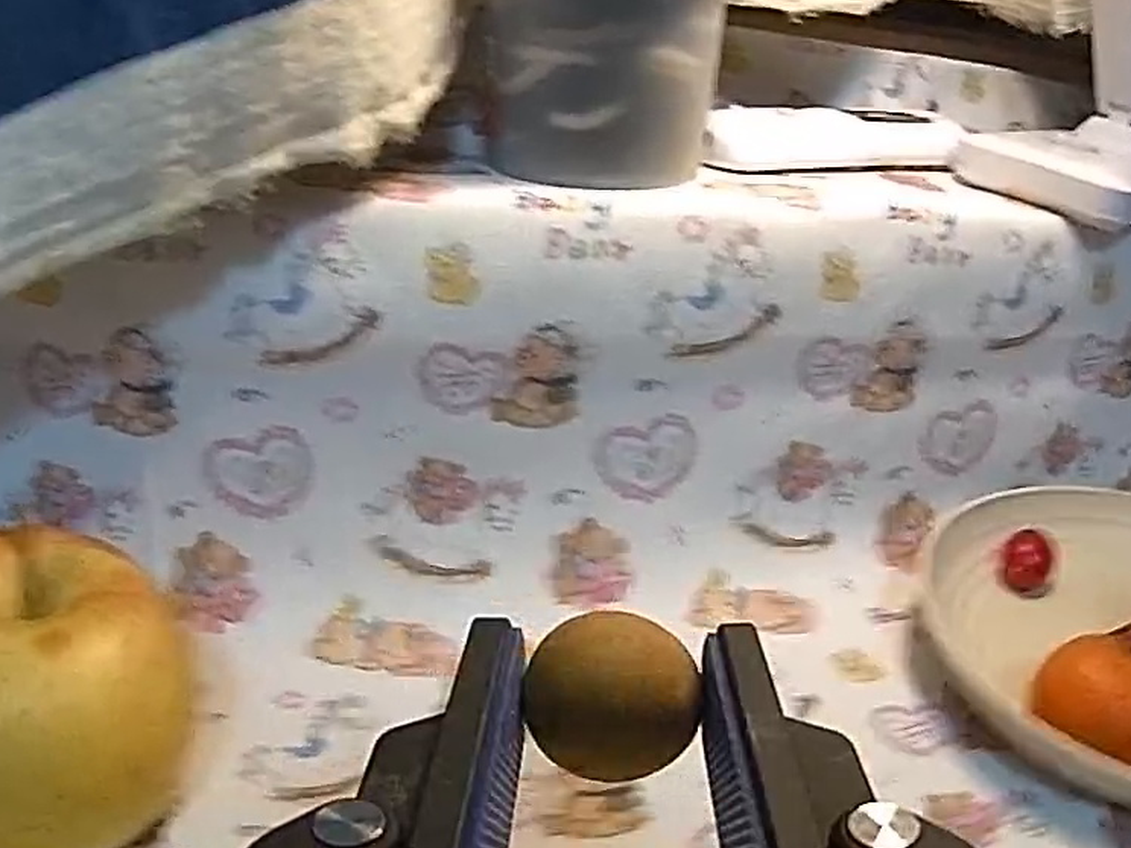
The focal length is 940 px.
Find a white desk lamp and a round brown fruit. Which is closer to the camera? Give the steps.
White desk lamp: pixel (1080, 151), depth ≈ 36.0 cm
Round brown fruit: pixel (614, 698), depth ≈ 11.0 cm
Comparison: 11.0 < 36.0
Closer: round brown fruit
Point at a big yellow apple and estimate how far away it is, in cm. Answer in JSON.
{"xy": [38, 690], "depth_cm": 17.3}
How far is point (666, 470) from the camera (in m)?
0.33
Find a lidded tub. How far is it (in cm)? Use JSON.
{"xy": [598, 32], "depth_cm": 27.9}
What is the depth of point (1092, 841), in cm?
22.2
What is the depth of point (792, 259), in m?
0.31
